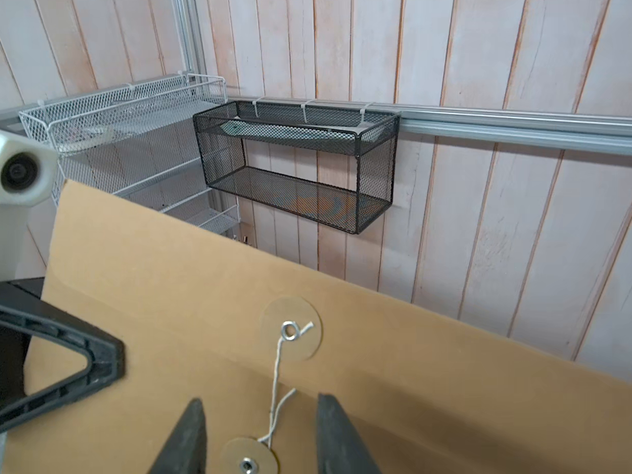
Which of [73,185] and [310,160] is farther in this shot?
[310,160]

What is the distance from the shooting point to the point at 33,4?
46.9 cm

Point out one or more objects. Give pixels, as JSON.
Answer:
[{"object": "slack string", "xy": [276, 375]}]

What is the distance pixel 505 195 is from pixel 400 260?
7.68 inches

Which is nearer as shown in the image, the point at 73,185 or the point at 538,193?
the point at 73,185

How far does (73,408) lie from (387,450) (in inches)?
5.29

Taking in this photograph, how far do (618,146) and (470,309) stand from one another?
294mm

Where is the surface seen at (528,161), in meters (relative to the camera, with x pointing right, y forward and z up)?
(0.271, 0.492, 0.094)

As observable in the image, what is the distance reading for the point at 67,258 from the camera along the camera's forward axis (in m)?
0.138

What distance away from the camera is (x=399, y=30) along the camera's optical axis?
1.637 feet

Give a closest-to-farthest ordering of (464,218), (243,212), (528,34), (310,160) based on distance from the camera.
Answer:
(528,34)
(464,218)
(310,160)
(243,212)

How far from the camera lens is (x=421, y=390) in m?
0.125

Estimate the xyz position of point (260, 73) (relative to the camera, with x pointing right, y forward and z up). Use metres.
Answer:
(-0.112, 0.654, 0.302)

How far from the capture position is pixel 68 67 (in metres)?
0.527

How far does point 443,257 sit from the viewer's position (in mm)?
607

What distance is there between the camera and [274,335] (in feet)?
0.428

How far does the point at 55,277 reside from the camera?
0.139 meters
